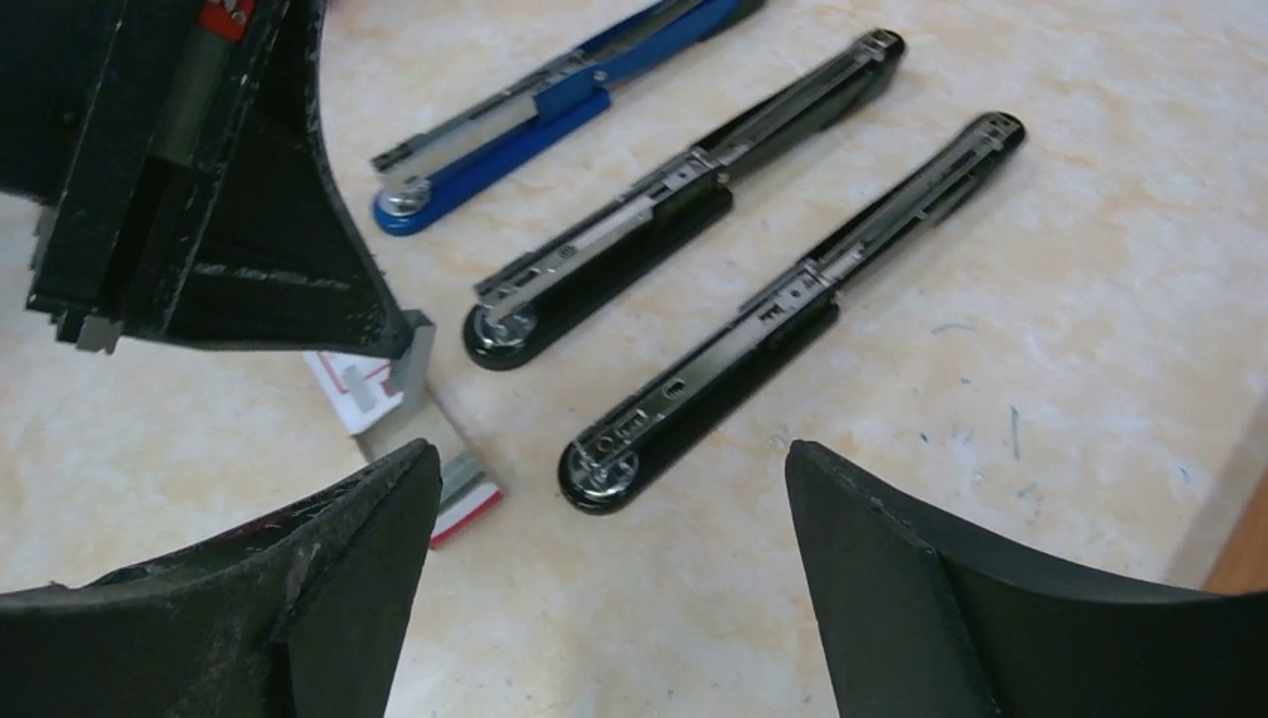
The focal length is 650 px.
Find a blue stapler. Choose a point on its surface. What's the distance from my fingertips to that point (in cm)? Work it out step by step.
Where the fingertips would meet: at (617, 453), depth ≈ 14.9 cm
Blue stapler: at (450, 160), depth ≈ 34.9 cm
Ahead = object depth − fingertip depth = 34.9 − 14.9 = 20.0 cm
Right of the fingertips ≈ -9.5 cm
Down from the fingertips ≈ -13.0 cm
Straight-line distance = √(ahead² + right² + down²) = √(20.0² + (-9.5)² + (-13.0)²) = 25.7 cm
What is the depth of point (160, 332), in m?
0.162
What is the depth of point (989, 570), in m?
0.074
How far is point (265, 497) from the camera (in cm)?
28.9
